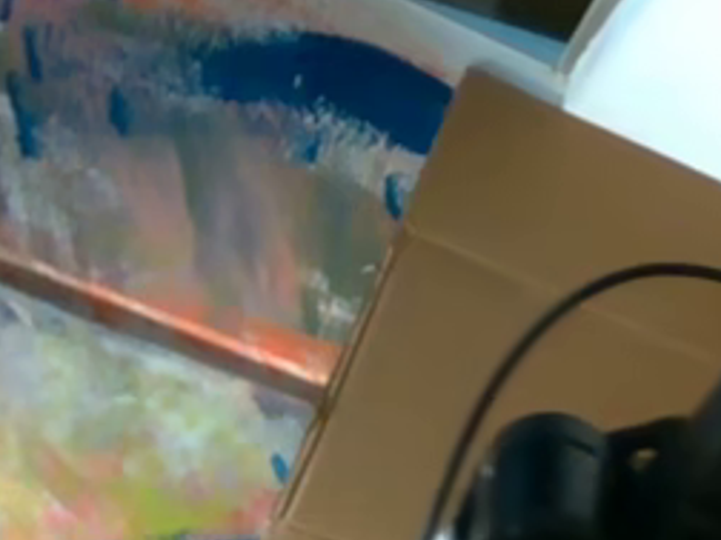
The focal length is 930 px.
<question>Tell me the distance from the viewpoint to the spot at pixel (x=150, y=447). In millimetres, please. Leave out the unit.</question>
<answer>1179</answer>
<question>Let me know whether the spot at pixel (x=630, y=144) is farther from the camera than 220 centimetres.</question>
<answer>No.</answer>
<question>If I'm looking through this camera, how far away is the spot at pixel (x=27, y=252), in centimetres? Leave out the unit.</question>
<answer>119.3</answer>
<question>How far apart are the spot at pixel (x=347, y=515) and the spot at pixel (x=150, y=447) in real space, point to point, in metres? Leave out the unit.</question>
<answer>0.248</answer>
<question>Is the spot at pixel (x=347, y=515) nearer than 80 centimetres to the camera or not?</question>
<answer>No.</answer>
